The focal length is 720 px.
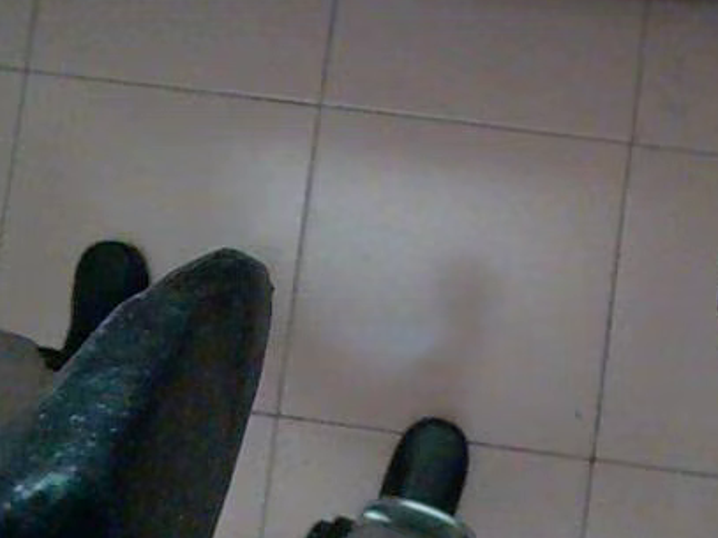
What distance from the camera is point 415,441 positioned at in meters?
0.66

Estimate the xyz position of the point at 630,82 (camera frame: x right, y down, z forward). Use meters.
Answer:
(0.263, -0.181, 0.656)

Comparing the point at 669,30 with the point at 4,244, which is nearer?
the point at 669,30

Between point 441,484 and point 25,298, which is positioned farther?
point 25,298

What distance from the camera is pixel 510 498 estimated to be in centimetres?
67.0

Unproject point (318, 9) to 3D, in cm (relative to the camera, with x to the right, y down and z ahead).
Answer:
(-3.9, -25.6, 69.5)

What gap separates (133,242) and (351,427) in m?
0.28

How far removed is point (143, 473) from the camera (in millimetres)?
65

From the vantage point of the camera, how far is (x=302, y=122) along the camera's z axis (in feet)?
2.29

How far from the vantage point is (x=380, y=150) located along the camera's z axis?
688 millimetres

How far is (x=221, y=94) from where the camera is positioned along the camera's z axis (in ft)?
2.32

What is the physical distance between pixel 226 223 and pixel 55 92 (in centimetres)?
21.7

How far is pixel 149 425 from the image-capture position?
6.6 cm

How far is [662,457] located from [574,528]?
4.20 inches

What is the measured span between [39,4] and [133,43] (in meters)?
0.10

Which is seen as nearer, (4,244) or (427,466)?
(427,466)

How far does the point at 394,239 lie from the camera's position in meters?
0.69

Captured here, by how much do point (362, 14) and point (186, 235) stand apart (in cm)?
27.7

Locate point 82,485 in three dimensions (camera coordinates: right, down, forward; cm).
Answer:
(-2.2, 1.7, 6.0)

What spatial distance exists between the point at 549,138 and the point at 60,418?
654 millimetres

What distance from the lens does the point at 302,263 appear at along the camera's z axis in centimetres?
69.8
